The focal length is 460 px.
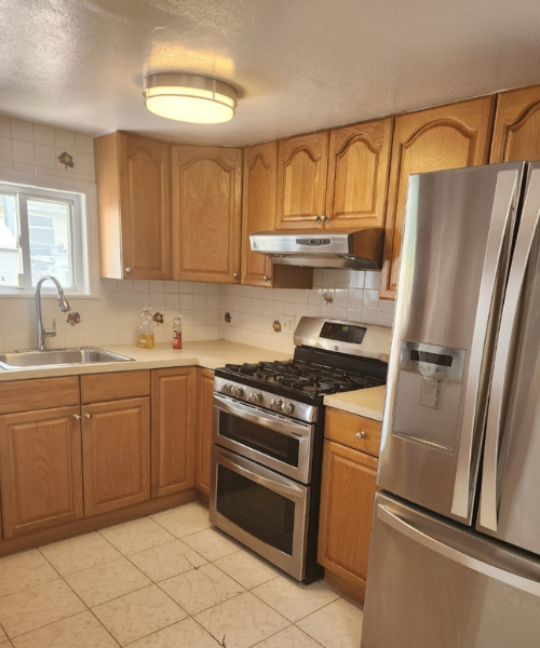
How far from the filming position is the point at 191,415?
2.67 metres

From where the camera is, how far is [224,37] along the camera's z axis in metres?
1.42

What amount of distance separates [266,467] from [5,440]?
3.96ft

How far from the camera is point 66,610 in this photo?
185cm

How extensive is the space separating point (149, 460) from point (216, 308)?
1.22 metres

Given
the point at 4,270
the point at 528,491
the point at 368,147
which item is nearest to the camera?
the point at 528,491

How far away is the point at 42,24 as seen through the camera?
139 centimetres

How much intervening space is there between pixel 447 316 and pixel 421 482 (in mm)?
533

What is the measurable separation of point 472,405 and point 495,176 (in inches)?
25.1

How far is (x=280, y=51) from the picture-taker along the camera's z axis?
1500 mm

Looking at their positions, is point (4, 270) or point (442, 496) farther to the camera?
point (4, 270)

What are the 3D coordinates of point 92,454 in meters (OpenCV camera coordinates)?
(-0.92, 0.67, 2.36)

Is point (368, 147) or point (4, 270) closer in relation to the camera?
point (368, 147)

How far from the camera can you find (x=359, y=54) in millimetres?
1505

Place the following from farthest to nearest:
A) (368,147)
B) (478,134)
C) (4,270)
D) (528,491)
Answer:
(4,270) → (368,147) → (478,134) → (528,491)

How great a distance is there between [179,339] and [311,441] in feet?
4.28

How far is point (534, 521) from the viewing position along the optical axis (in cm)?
123

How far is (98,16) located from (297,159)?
127cm

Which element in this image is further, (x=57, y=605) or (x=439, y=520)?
(x=57, y=605)

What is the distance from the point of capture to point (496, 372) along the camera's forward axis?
4.09 feet

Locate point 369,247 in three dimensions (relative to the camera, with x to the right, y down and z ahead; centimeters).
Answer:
(45, -34, 206)

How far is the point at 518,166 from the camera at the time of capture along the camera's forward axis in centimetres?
121

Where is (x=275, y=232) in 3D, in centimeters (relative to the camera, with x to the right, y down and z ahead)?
(3, -48, 241)
